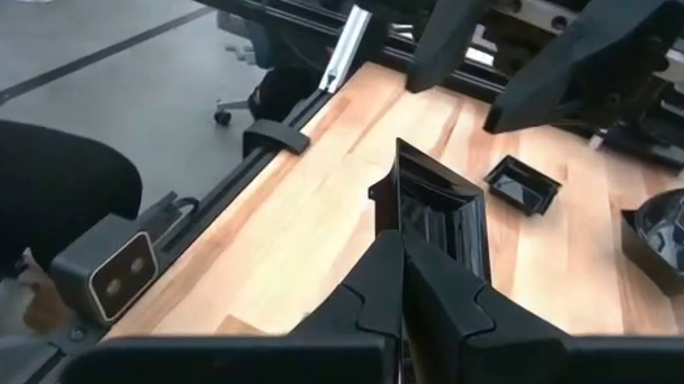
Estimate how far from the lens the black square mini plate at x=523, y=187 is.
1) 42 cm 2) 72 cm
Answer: 1) 42 cm
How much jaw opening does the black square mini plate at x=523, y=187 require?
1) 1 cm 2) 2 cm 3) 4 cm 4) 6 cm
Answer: 4) 6 cm
